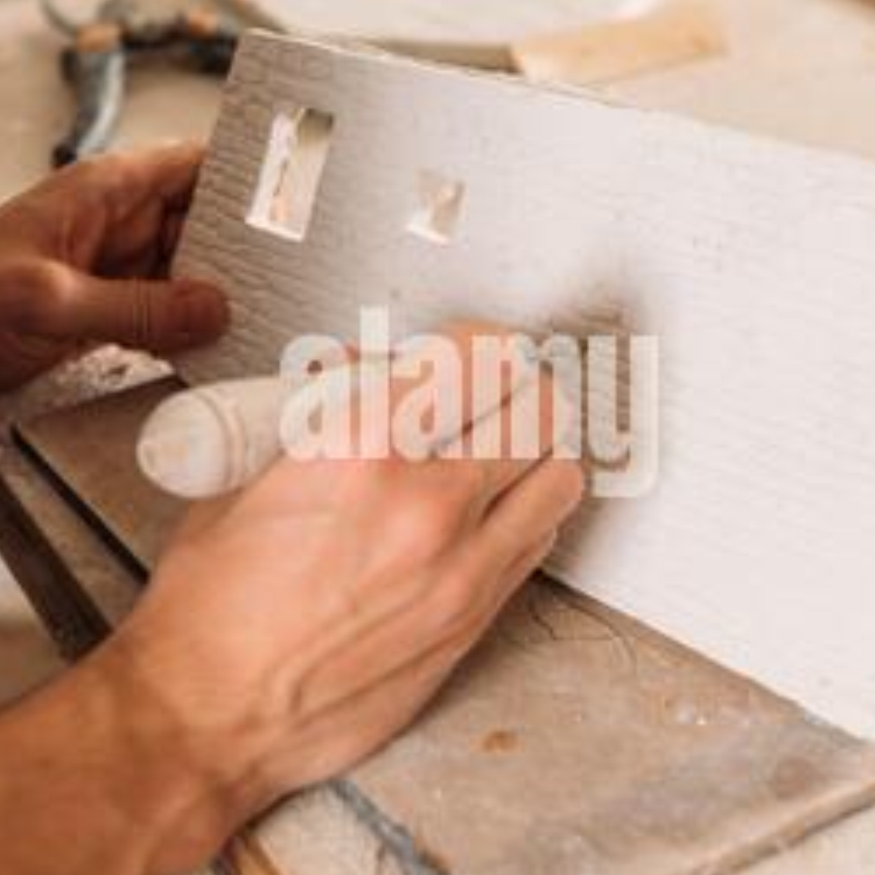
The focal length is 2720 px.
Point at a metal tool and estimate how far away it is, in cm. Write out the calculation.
Position in the image: (117, 54)
Edge pixels: (54, 152), (211, 12)
Size in pixels = √((211 - 54)² + (152 - 12)²) = 210 px
Physical size ≈ 9.2 cm
Depth = focal length × physical size / size in pixels = 2720 × 9.2 / 210 = 119.2 cm
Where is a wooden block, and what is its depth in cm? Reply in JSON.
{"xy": [607, 729], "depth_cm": 78.3}
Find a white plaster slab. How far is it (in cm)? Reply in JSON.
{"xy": [740, 302], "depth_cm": 78.5}
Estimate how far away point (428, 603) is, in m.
0.771
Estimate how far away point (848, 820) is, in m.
0.767
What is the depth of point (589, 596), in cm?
83.1
